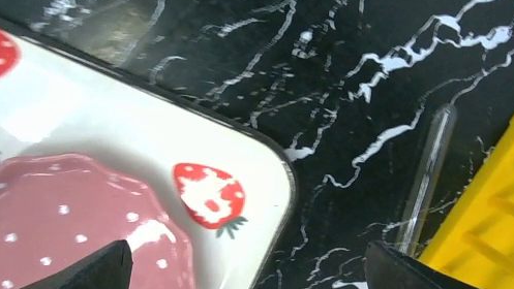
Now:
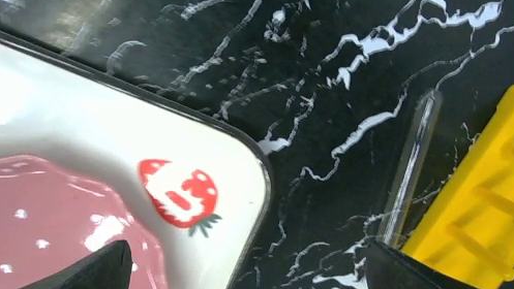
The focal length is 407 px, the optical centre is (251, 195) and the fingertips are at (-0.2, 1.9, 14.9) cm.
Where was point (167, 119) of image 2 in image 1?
[201, 125]
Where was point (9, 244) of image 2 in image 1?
[51, 238]
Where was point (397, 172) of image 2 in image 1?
[414, 182]
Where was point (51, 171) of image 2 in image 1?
[94, 170]
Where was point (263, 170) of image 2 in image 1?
[288, 176]
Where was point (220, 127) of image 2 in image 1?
[251, 134]
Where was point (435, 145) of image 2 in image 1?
[451, 157]
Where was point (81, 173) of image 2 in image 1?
[121, 173]
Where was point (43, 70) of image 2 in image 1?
[93, 78]
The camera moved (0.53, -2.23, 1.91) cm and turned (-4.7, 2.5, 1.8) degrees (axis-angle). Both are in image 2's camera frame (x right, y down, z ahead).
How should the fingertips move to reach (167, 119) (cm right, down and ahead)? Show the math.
In image 1: (201, 125)
Lens distortion: small
Corrected for the turn = (201, 125) rotated by (4.7, -2.5, -1.8) degrees = (179, 91)
Parallax in y = 91 − 119 = -28 px
Pixels from centre = 91 − 195 = -104 px
Depth = (focal length × move down − pixels from centre × move ahead) ÷ parallax = (407 × (-2.23) − (-104) × 1.91) ÷ (-28) = (-907.61 − (-198.64)) ÷ (-28) = -708.97 ÷ (-28) = 25.3 cm
Right of the camera = (x − centre x) × depth ÷ focal length = (167 − 251) × 25.3 ÷ 407 = -5.2 cm
Down from the camera = (y − centre y) × depth ÷ focal length = (119 − 195) × 25.3 ÷ 407 = -4.7 cm
From the fingertips = (right, down, depth) − fingertips = (-5.2, -4.7, 25.3) − (-0.2, 1.9, 14.9) = (-5.0, -6.6, 10.4) cm
Would closing now pinch that exact spot? no
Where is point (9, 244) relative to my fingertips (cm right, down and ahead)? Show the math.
In image 1: (51, 238)
Lens distortion: small
Corrected for the turn = (51, 238) rotated by (4.7, -2.5, -1.8) degrees = (31, 212)
Parallax in y = 212 − 244 = -32 px
Pixels from centre = 212 − 195 = 17 px
Depth = (focal length × move down − pixels from centre × move ahead) ÷ parallax = (407 × (-2.23) − 17 × 1.91) ÷ (-32) = (-907.61 − 32.47) ÷ (-32) = -940.08 ÷ (-32) = 29.4 cm
Right of the camera ≈ -17.7 cm
Down from the camera ≈ 3.6 cm
From the fingertips = (right, down, depth) − fingertips = (-17.7, 3.6, 29.4) − (-0.2, 1.9, 14.9) = (-17.5, 1.7, 14.5) cm
Would closing now pinch that exact spot? no
